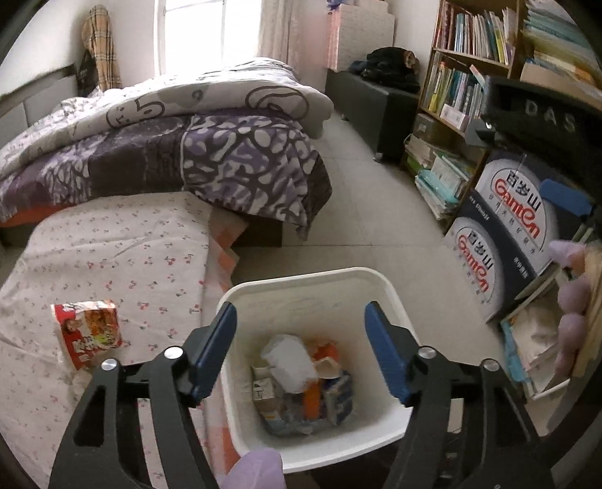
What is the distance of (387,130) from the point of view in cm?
98.8

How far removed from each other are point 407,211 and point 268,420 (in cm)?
85.0

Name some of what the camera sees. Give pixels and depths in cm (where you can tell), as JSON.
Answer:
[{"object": "white bin", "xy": [313, 278], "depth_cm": 30.3}, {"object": "purple quilt", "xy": [225, 157], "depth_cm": 41.6}, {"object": "flowered mattress", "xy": [110, 249], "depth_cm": 28.8}, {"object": "crumpled white bag", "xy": [289, 360], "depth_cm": 34.5}, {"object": "red snack wrapper", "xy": [87, 334]}]

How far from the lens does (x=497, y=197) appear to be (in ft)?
1.667

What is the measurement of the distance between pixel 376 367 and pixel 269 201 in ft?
1.181

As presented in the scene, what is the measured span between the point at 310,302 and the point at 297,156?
0.290 metres

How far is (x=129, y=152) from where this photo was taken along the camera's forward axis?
0.382m

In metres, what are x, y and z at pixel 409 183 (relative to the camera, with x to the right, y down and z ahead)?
(0.524, -0.298, 1.035)

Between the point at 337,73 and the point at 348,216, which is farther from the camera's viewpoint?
the point at 337,73

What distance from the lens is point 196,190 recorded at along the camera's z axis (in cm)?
44.1

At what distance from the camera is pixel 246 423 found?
0.204 metres

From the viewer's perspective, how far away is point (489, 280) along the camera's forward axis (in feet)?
1.759

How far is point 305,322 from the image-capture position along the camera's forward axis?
370 millimetres

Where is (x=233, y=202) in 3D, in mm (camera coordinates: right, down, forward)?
(-133, -82, 448)

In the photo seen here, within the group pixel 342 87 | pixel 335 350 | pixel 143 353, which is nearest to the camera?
pixel 143 353

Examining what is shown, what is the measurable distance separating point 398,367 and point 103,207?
540mm

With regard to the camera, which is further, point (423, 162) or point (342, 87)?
point (342, 87)

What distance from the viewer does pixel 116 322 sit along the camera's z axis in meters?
0.195
